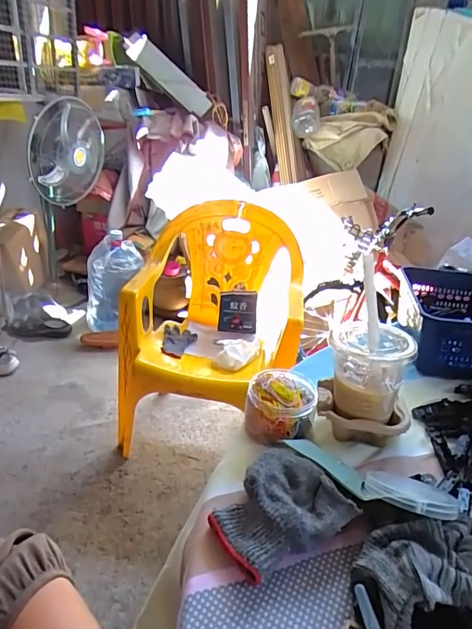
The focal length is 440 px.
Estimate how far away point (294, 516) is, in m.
0.39
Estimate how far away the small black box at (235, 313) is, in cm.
158.0
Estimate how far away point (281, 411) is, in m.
0.50
